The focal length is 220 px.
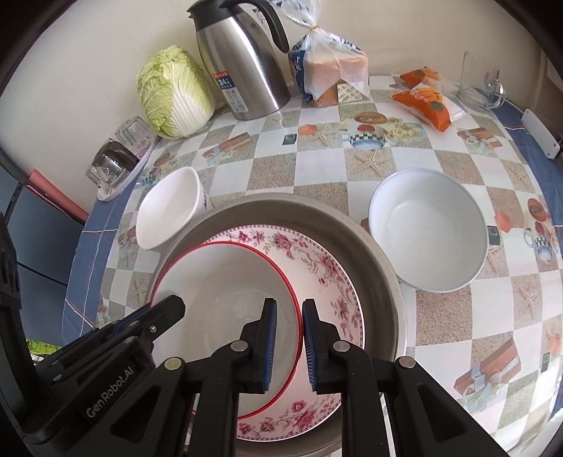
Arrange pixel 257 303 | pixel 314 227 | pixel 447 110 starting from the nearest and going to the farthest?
pixel 257 303 → pixel 314 227 → pixel 447 110

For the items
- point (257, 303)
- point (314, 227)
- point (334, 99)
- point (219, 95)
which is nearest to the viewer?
point (257, 303)

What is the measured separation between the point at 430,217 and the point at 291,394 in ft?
0.652

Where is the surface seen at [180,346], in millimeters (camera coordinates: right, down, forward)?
(-78, 73, 134)

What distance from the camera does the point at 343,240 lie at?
15.6 centimetres

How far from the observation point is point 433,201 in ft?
0.547

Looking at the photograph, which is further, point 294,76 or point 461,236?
point 294,76

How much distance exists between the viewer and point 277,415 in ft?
0.427

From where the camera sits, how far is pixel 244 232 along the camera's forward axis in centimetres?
18.2

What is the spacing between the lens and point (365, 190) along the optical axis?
0.746 ft

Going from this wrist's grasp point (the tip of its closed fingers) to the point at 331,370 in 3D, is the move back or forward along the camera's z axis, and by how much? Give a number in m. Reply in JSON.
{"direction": "back", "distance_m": 0.061}

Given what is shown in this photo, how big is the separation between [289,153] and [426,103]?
0.750 feet

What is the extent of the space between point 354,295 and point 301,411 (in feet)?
0.317

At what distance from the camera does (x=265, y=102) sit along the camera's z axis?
1.065 ft

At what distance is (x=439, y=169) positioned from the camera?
0.210 m

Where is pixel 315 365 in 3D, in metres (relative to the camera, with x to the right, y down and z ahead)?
(0.011, 0.044, 0.071)

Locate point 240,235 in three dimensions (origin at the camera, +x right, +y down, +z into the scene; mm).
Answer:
(-39, -11, 184)

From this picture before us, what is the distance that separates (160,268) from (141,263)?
145 millimetres

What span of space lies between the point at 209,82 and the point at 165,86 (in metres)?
0.103

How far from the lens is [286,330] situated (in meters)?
0.129

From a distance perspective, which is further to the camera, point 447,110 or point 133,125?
point 133,125

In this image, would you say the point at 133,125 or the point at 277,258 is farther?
the point at 133,125

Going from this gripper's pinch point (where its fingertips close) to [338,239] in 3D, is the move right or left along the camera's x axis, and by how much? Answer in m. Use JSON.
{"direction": "right", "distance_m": 0.039}

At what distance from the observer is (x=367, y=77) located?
25.2 centimetres

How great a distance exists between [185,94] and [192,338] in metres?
0.398

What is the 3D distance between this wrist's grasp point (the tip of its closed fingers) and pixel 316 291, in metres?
0.044

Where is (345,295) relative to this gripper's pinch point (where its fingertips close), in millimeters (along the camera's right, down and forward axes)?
(41, -3, 16)
